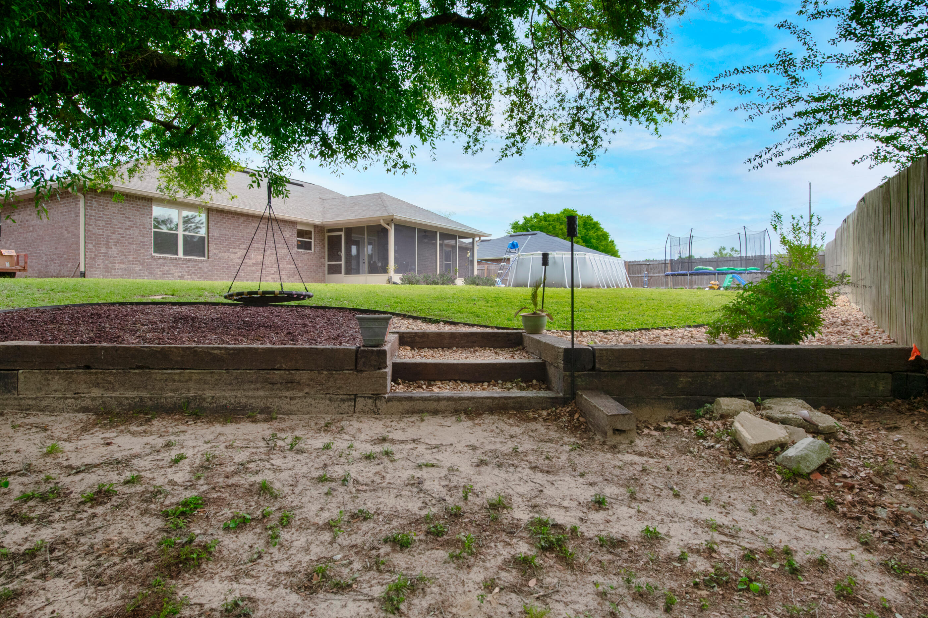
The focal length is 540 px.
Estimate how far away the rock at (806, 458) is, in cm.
289.0
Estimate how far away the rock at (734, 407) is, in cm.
393.0
